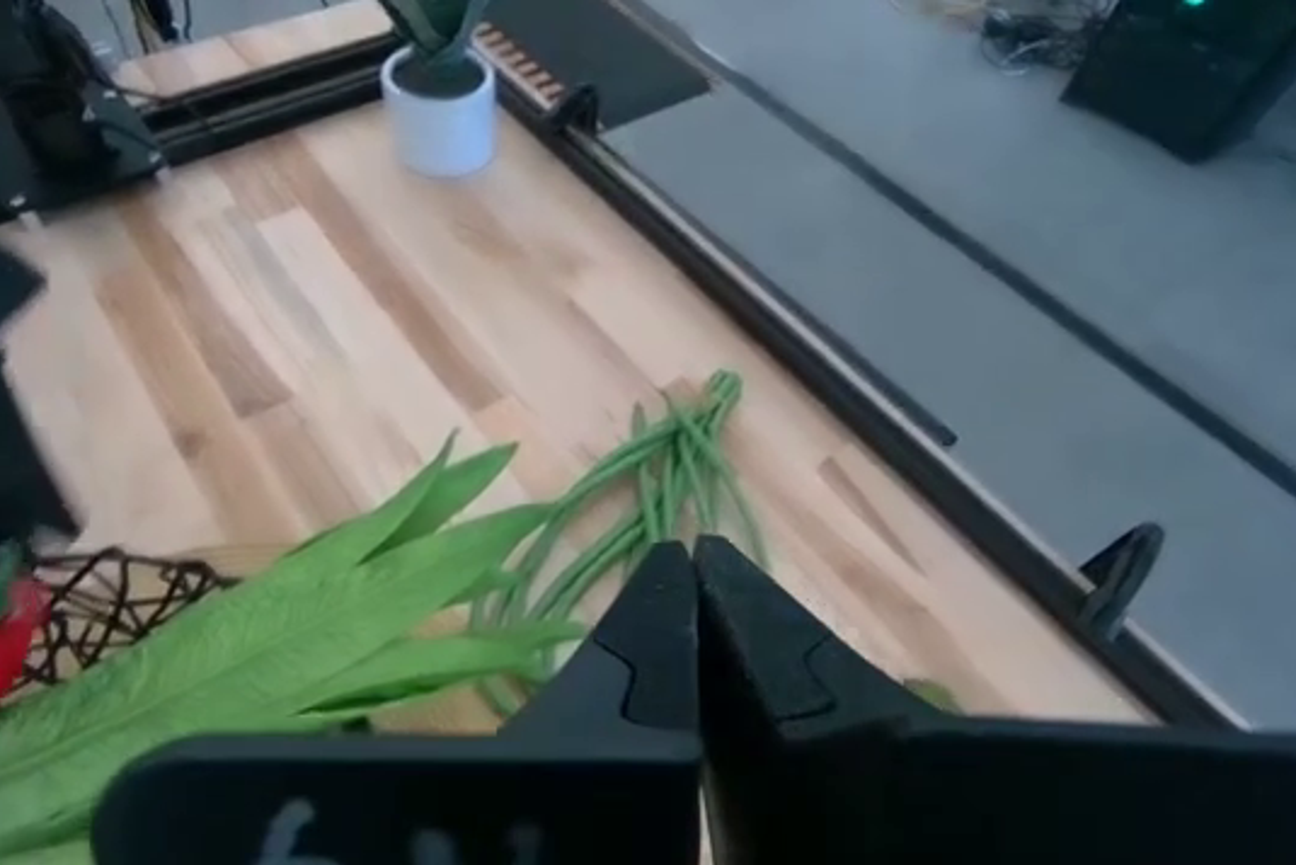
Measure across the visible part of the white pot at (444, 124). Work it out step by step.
Actual size ≈ 9.3 cm
Edges: (388, 111), (495, 111)
Apparent size = 495 − 388 = 107 px
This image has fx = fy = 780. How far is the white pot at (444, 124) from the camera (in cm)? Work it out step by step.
Depth = focal length × actual size / apparent size = 780 × 9.3 / 107 = 67.8 cm
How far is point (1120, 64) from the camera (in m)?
2.486
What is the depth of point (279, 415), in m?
0.552
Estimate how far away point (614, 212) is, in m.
0.707
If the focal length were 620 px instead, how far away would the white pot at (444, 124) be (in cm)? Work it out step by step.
Depth = focal length × actual size / apparent size = 620 × 9.3 / 107 = 53.9 cm
